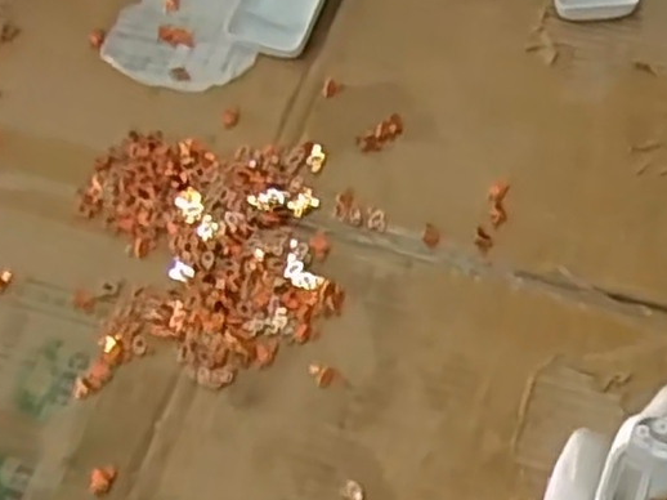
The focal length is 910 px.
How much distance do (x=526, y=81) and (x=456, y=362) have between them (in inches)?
6.30

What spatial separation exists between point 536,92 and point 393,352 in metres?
0.160

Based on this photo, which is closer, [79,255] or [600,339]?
[600,339]

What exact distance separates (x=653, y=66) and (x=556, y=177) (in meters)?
0.088

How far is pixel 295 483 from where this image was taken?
391 mm

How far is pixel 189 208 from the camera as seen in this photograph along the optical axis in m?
0.455

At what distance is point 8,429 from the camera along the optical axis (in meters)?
0.420

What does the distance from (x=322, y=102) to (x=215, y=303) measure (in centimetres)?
12.2

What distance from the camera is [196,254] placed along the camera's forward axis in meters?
0.443

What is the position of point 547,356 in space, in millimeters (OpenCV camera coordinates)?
(96, 48, 401)

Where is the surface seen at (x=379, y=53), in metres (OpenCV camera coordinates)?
(0.025, -0.104, 0.485)

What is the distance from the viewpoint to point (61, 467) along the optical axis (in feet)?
1.340

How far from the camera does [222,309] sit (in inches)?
16.87

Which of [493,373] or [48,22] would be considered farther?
[48,22]

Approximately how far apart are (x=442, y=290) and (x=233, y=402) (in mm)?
107

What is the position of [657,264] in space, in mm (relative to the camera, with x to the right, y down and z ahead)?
(152, 7, 413)

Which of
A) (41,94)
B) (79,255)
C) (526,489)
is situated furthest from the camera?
(41,94)

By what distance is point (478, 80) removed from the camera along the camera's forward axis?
47.5cm

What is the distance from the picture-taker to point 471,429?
0.392 metres

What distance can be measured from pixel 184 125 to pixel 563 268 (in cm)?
20.8

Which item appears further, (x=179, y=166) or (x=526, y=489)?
(x=179, y=166)

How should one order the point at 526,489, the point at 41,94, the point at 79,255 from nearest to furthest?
the point at 526,489, the point at 79,255, the point at 41,94

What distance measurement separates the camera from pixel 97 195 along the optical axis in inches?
18.42
